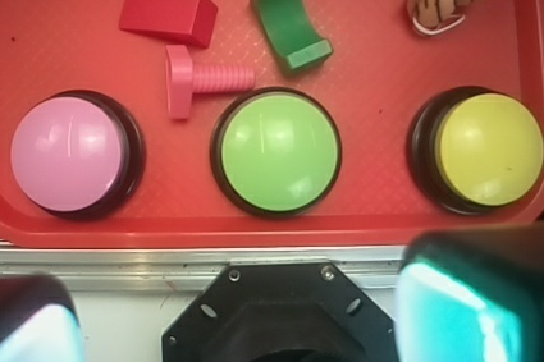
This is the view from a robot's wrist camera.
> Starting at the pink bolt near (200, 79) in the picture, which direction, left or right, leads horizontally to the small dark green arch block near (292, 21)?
Right
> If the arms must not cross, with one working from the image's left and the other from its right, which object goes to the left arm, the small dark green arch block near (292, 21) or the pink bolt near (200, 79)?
The pink bolt
